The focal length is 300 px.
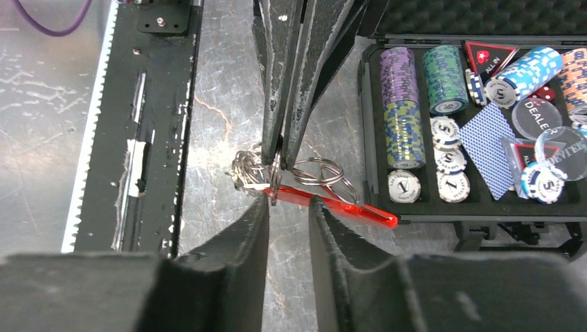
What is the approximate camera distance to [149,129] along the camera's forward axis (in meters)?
0.381

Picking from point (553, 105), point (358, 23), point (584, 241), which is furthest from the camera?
point (553, 105)

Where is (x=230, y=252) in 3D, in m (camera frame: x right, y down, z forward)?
(-0.017, 0.023, 0.080)

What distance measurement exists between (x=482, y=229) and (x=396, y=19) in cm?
25.7

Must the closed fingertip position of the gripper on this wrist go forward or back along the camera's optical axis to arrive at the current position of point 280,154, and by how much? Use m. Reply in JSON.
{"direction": "back", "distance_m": 0.035}

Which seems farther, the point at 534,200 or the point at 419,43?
the point at 419,43

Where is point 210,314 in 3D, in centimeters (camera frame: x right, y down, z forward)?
(-1.4, 2.5, 5.0)

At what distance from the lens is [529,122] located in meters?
0.320

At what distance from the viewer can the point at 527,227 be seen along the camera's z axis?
300 millimetres

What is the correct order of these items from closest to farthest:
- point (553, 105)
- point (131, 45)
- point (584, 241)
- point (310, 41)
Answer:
1. point (310, 41)
2. point (584, 241)
3. point (553, 105)
4. point (131, 45)

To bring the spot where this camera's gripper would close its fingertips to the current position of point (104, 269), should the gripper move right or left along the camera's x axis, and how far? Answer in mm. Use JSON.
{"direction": "left", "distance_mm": 19}

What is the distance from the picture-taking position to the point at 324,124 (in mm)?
384

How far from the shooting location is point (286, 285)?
339mm

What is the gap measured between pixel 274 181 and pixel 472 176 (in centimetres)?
27.5

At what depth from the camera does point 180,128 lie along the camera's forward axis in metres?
0.383

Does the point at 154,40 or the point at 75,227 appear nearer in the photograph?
the point at 75,227

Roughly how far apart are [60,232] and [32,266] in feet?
1.328

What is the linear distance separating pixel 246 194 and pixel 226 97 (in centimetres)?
13.2

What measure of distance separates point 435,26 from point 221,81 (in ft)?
0.911

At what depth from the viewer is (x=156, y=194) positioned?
1.189ft

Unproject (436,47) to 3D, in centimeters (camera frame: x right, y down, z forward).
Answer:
(16.3, -13.5, 33.5)

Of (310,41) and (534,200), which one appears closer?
(310,41)

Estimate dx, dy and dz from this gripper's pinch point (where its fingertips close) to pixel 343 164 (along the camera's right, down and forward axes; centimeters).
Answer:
(6.6, -1.9, 22.2)

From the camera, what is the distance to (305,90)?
0.103m

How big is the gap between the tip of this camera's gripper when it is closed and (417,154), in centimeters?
20.0

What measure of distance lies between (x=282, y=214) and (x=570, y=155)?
31.0 cm

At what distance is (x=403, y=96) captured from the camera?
1.043ft
